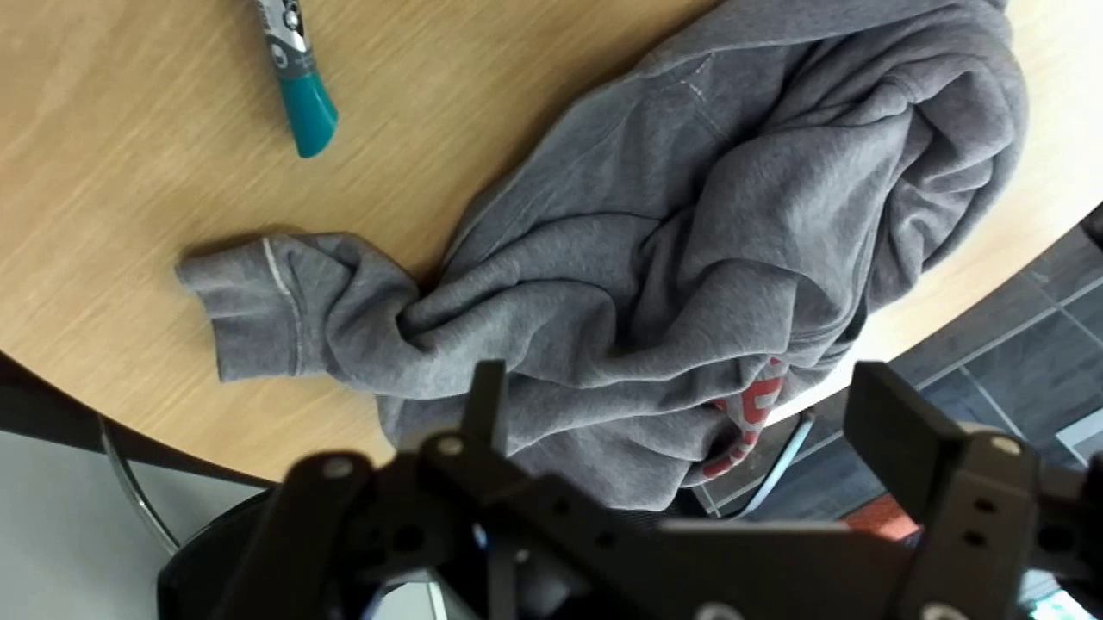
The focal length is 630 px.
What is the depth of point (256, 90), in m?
0.270
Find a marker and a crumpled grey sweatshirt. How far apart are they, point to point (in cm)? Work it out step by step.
Marker: at (297, 81), depth ~ 25.8 cm
Crumpled grey sweatshirt: at (621, 259), depth ~ 38.5 cm
Gap across the image ~ 15.8 cm
Depth gap = 38.5 - 25.8 = 12.7 cm
Total distance = sqrt(gap across the image**2 + depth gap**2) = sqrt(15.8**2 + 12.7**2) = 20.3 cm
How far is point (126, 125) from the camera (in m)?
0.261
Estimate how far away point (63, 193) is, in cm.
27.1
